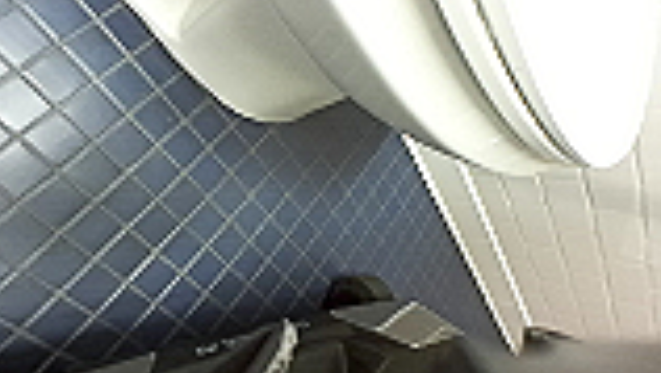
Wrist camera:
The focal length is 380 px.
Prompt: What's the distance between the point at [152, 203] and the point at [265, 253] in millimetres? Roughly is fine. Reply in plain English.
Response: The Euclidean distance from the point at [152, 203] to the point at [265, 253] measures 204 mm.

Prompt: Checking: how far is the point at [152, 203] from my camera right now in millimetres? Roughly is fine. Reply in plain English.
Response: The distance between the lens and the point at [152, 203] is 527 mm.

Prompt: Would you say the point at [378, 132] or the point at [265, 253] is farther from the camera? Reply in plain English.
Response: When the point at [378, 132] and the point at [265, 253] are compared by camera distance, the farther is the point at [378, 132].

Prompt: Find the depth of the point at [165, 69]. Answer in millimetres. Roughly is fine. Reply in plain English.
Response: The scene depth at the point at [165, 69] is 540 mm.

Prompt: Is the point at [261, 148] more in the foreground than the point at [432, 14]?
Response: no

